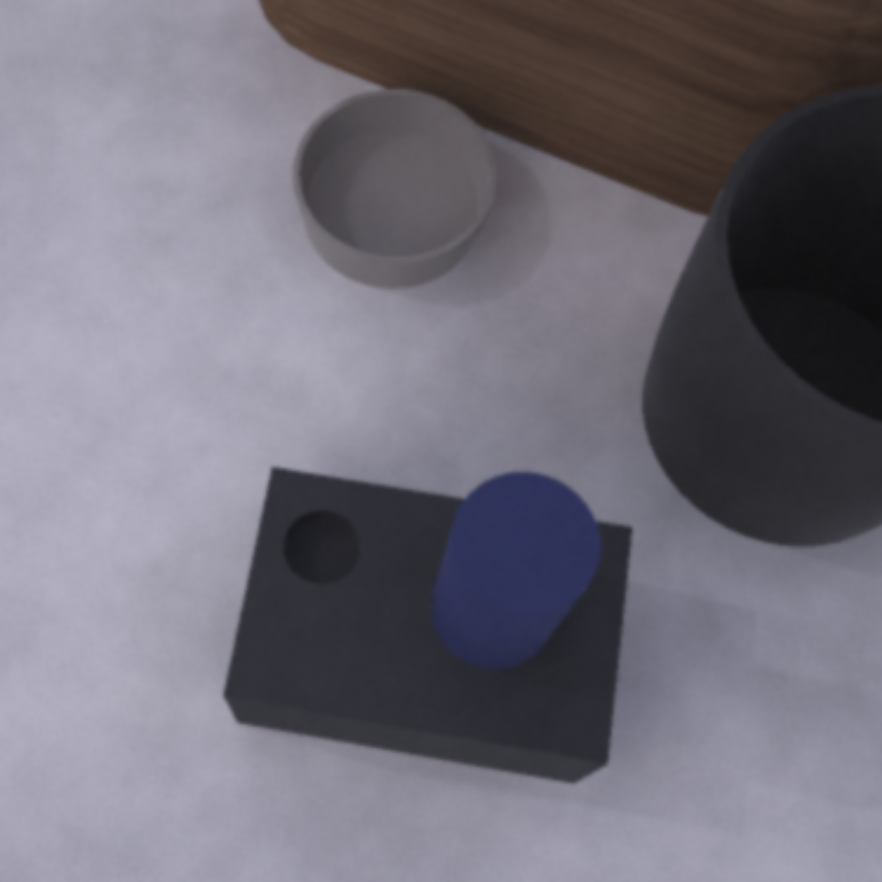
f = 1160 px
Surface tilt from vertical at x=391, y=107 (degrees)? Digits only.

8

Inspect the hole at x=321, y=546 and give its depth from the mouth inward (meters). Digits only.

0.007

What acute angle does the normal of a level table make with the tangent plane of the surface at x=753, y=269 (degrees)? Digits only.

5

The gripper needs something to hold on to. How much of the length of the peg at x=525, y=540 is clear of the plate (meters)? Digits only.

0.053

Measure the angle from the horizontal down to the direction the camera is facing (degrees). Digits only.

67

